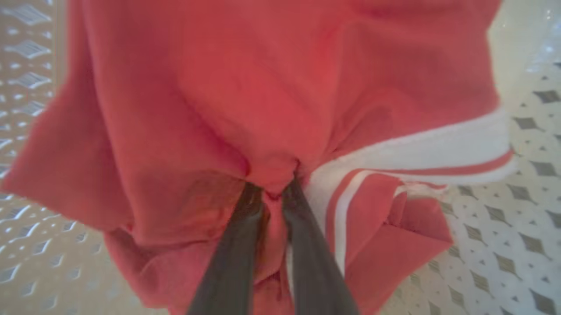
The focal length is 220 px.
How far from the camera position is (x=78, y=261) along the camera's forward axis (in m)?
0.122

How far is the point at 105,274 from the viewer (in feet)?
0.427

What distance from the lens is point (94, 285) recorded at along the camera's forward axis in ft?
0.404

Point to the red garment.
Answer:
[219, 88]

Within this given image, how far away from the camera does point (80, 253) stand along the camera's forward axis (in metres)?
0.123

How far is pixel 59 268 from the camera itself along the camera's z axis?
0.371ft

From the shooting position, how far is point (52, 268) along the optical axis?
0.110 m
